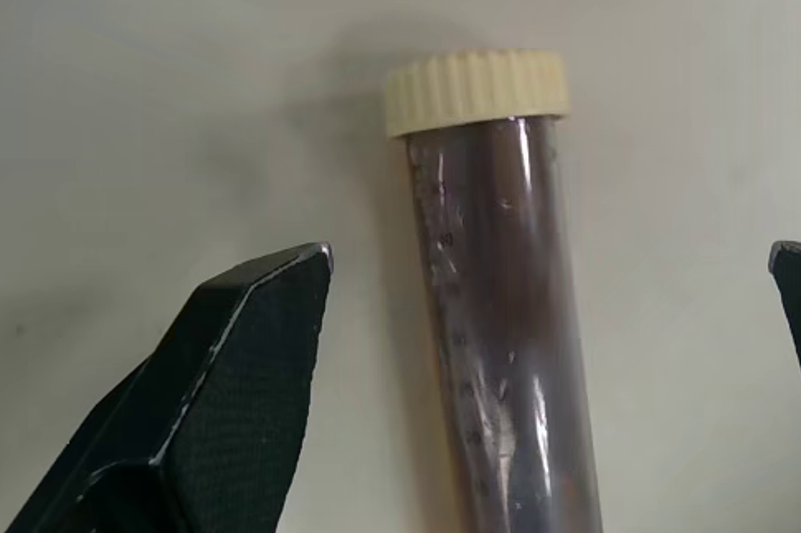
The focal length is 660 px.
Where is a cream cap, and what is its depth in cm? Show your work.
Location: (453, 89)
Edges: (386, 99), (563, 77)
Apparent span = √((563 − 386)² + (99 − 77)²) = 178 px
Actual span ≈ 3.3 cm
Depth = focal length × actual span / apparent span = 660 × 3.3 / 178 = 12.2 cm
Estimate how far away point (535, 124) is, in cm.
12.0
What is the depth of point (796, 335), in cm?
9.5
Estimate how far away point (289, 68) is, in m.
0.13
